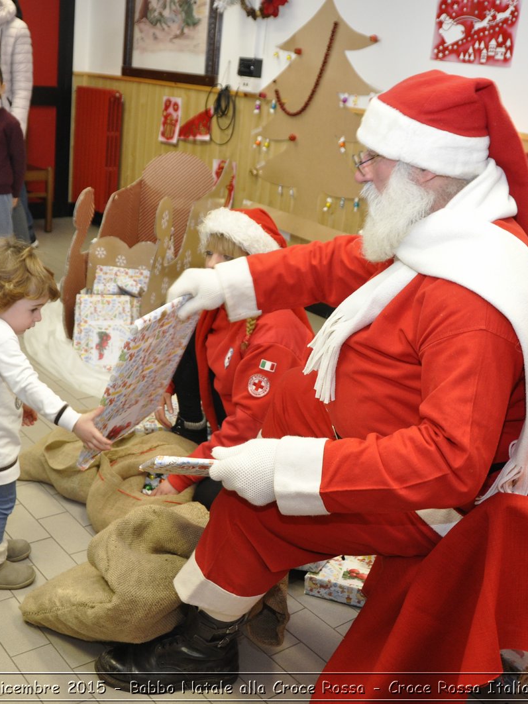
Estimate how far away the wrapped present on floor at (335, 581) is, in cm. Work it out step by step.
Opposite edges: (304, 579), (365, 579)
Physical size ~ 18.9 cm
Apparent size = 365 - 304 = 61 px
Focal length ~ 790 px
Distance = focal length * physical size / apparent size = 790 * 18.9 / 61 = 244.8 cm
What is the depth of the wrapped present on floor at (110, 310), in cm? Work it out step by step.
Opposite edges: (74, 307), (139, 309)
Physical size ~ 32.7 cm
Apparent size = sqrt((139 - 74)**2 + (309 - 307)**2) = 65 px
Distance = focal length * physical size / apparent size = 790 * 32.7 / 65 = 397.4 cm
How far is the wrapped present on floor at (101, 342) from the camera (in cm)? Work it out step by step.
Opposite edges: (73, 336), (128, 336)
Physical size ~ 27.9 cm
Apparent size = 128 - 73 = 55 px
Distance = focal length * physical size / apparent size = 790 * 27.9 / 55 = 400.7 cm
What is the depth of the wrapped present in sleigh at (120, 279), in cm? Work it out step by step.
Opposite edges: (94, 279), (147, 283)
Physical size ~ 27.8 cm
Apparent size = sqrt((147 - 94)**2 + (283 - 279)**2) = 53 px
Distance = focal length * physical size / apparent size = 790 * 27.8 / 53 = 414.4 cm
